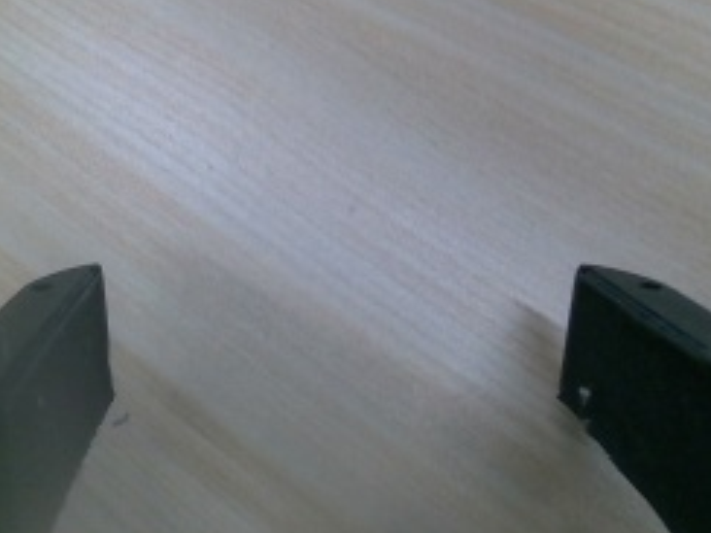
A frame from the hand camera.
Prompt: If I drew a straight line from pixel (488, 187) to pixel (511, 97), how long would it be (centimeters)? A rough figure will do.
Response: A straight line from pixel (488, 187) to pixel (511, 97) would be 2 cm long.

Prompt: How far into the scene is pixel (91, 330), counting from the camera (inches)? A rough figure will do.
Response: Along the camera's viewing axis, pixel (91, 330) is 3 in out.

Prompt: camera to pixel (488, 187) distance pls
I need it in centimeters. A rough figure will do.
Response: From where the picture was taken, pixel (488, 187) is about 12 cm away.

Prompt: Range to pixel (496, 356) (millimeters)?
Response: In camera coordinates, pixel (496, 356) has a depth of 114 mm.

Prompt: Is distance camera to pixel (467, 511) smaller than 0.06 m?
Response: no

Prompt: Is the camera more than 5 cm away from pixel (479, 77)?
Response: yes

